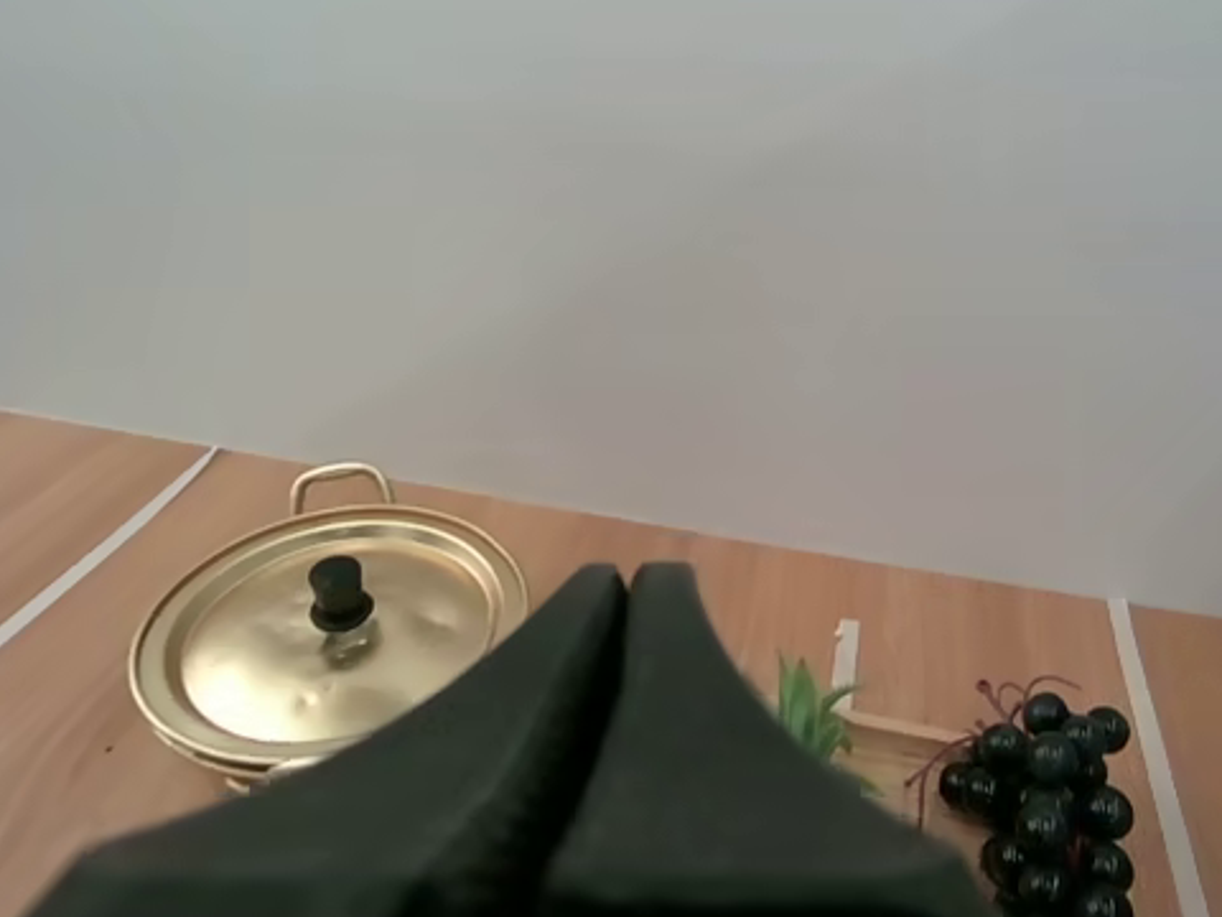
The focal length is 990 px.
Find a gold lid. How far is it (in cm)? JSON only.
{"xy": [334, 620], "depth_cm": 44.5}
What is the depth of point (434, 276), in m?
0.599
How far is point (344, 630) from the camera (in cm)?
44.3
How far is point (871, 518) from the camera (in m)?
0.619
